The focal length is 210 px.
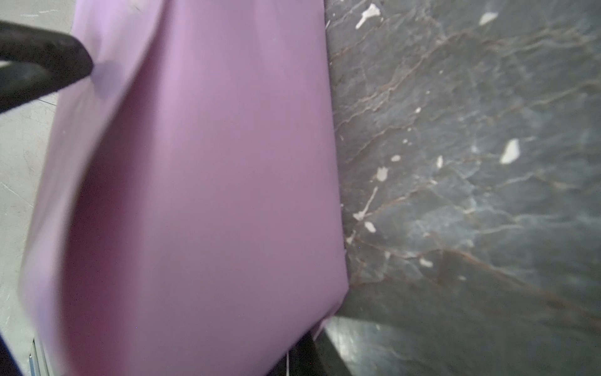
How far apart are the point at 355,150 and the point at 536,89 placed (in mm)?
55

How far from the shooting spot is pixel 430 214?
7.4cm

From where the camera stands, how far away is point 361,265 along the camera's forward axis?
84 millimetres

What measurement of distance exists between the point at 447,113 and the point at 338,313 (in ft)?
0.27

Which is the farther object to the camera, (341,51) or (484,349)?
(341,51)

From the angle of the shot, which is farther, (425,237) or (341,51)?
(341,51)

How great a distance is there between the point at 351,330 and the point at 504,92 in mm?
94

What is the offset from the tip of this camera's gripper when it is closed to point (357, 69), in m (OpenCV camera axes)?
(0.033, -0.103, 0.004)

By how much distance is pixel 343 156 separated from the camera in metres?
0.10

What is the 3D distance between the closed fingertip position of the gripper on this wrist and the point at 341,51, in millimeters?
118

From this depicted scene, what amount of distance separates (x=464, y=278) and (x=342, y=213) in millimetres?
44

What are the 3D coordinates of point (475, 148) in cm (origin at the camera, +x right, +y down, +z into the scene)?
(6.2, -1.2, 6.9)

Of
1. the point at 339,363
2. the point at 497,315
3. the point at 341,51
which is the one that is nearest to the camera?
the point at 497,315

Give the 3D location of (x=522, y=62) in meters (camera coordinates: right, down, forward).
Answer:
(0.073, -0.037, 0.066)

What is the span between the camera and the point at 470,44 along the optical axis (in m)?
0.07

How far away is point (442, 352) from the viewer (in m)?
0.07

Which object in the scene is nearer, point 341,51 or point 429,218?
point 429,218

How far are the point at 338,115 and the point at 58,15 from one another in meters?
0.75

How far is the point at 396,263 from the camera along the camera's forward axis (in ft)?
0.25

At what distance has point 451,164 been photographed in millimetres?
72

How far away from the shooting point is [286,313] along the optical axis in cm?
6.1

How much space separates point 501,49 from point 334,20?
7.3cm

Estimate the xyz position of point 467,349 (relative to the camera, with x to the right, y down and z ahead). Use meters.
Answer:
(0.054, 0.045, 0.063)

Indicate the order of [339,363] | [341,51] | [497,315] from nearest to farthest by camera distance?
1. [497,315]
2. [339,363]
3. [341,51]

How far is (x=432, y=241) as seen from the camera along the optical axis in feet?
0.24
